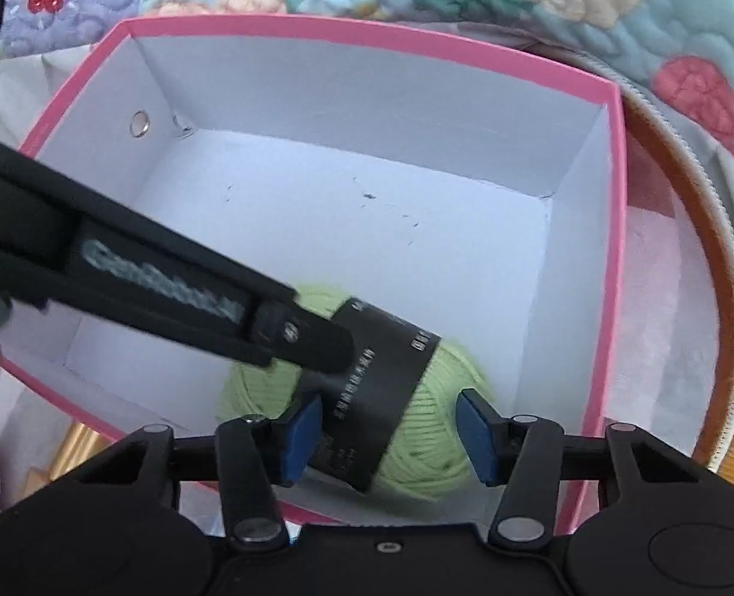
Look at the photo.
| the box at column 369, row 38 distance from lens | 194 mm |
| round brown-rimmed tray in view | true |
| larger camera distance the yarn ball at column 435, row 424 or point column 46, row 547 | the yarn ball at column 435, row 424 |
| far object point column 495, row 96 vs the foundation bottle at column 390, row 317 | not in the image |
